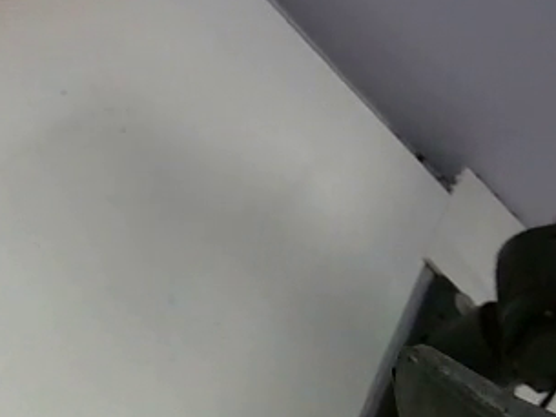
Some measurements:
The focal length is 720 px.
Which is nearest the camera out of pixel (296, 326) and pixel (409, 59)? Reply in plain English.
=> Comparing pixel (296, 326) and pixel (409, 59), the smaller distance from the camera belongs to pixel (296, 326).
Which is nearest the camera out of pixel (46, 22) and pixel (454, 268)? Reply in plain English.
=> Comparing pixel (46, 22) and pixel (454, 268), the smaller distance from the camera belongs to pixel (46, 22).
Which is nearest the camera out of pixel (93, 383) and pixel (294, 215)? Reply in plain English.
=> Comparing pixel (93, 383) and pixel (294, 215), the smaller distance from the camera belongs to pixel (93, 383).
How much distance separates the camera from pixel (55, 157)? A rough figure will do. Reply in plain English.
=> The image puts pixel (55, 157) at a depth of 41 centimetres.
